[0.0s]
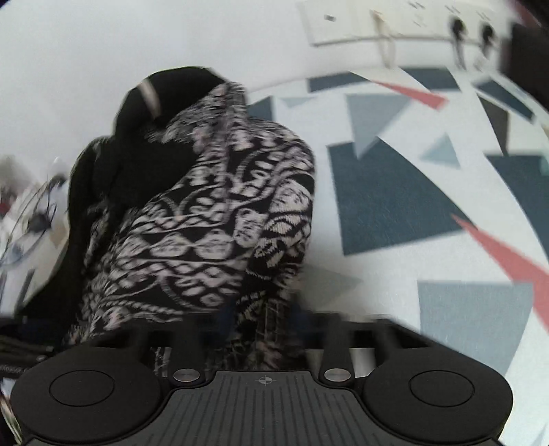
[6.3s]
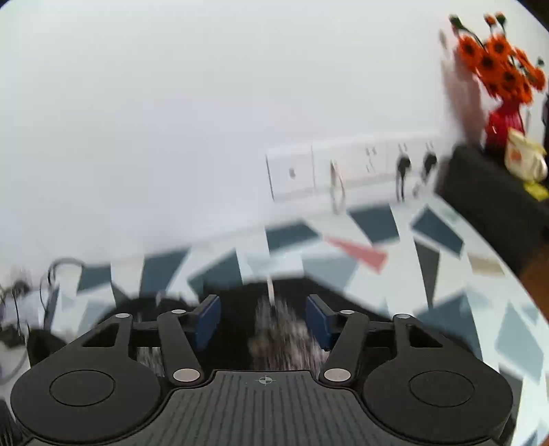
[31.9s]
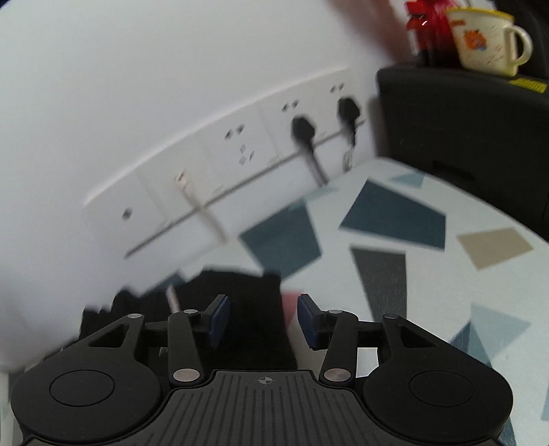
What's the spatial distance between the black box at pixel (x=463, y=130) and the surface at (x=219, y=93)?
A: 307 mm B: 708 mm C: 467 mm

A

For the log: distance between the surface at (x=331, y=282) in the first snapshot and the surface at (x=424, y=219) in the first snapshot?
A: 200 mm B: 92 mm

B

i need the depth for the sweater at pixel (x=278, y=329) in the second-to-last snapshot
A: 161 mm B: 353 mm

B

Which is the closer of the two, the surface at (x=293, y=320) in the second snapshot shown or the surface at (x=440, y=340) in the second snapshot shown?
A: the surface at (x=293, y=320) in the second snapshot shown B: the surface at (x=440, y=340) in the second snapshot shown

B

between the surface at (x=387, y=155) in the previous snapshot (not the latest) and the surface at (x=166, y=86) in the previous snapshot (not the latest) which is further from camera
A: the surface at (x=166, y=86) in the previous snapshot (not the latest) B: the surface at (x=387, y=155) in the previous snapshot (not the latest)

B

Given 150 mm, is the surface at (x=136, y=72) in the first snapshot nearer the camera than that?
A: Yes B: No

B

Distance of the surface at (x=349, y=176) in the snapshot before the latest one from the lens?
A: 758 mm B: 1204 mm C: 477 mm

C

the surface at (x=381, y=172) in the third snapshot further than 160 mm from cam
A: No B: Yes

B

